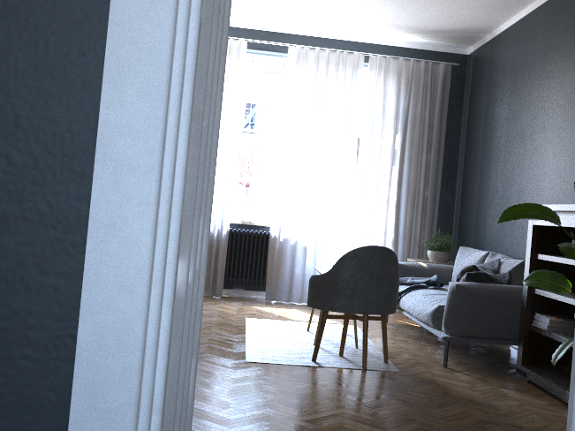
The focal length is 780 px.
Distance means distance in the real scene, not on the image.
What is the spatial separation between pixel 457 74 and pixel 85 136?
27.0 ft

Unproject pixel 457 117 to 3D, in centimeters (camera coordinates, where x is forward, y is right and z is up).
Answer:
(877, 194, 112)

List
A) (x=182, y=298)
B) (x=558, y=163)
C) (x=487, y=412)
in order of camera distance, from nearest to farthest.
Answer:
1. (x=182, y=298)
2. (x=487, y=412)
3. (x=558, y=163)

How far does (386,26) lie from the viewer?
8.07 metres

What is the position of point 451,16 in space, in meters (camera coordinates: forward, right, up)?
(7.42, 1.58, 1.92)

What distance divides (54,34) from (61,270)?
29cm

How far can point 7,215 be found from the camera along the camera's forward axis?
978 millimetres

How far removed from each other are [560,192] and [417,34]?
3.11m

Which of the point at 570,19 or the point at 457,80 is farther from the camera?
the point at 457,80

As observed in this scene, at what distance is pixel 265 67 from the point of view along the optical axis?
886cm

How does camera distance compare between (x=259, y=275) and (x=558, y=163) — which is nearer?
(x=558, y=163)

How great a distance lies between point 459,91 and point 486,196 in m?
1.66

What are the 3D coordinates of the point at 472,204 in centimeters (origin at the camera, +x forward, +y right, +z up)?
(809, 194, 11)

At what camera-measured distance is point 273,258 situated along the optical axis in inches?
335

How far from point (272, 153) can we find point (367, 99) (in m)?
1.24

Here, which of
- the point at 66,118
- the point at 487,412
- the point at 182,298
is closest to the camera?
the point at 66,118

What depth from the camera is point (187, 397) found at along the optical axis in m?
1.93

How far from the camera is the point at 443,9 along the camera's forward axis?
721cm

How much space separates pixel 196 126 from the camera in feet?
6.21

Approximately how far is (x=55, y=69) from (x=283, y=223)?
7482mm

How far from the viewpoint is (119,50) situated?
37.5 inches

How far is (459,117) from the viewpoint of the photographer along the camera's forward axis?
28.8 feet

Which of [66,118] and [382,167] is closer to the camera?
[66,118]
